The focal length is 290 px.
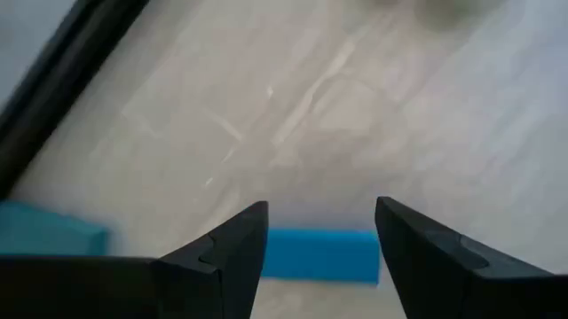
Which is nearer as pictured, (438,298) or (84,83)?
(438,298)

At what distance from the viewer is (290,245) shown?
146 mm

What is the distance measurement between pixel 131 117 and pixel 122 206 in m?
0.054

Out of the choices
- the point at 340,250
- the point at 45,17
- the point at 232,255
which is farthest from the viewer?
the point at 45,17

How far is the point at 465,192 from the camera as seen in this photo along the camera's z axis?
148 millimetres

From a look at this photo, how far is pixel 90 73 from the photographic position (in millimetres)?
168

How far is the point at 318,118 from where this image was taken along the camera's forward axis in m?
0.155

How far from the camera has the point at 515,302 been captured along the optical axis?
0.152 feet

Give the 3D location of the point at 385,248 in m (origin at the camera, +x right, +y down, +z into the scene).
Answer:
(0.033, 0.029, 0.094)

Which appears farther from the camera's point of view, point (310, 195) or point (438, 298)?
point (310, 195)

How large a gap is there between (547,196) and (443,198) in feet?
0.164

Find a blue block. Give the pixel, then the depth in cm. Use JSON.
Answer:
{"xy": [320, 255], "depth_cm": 14.5}

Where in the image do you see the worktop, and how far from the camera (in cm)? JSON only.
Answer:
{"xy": [373, 115], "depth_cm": 15.2}

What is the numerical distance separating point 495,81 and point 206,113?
0.503ft

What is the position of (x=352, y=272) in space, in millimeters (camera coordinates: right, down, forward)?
(33, 55, 144)

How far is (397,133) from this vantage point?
151mm

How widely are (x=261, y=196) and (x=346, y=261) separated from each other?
0.185 ft

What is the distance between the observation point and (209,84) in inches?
6.37

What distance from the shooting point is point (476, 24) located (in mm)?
145
